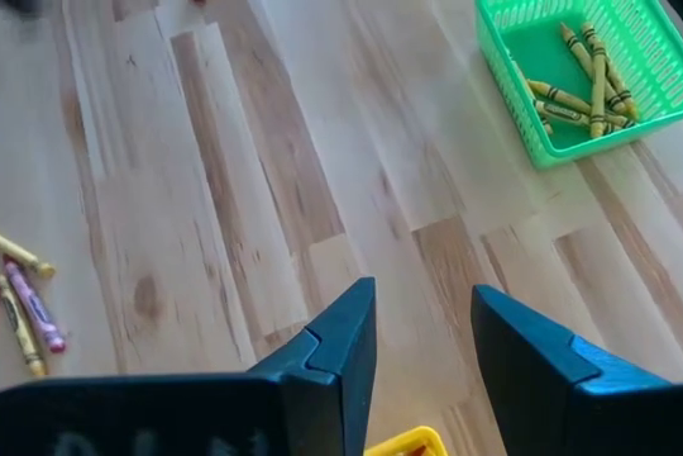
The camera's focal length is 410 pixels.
<question>If this photo were printed on thin paper, held up to a light and viewed from the back, on which side would the green basket at pixel (670, 86) be: right or left?</question>
<answer>left</answer>
<question>If this photo were printed and then turned round through a half circle, which side would the yellow crayon at pixel (24, 257) be on, right or left?</question>
<answer>right</answer>
<question>Would pulling the yellow crayon at pixel (24, 257) to the left bring it closer to the centre of the photo?</question>
<answer>no</answer>
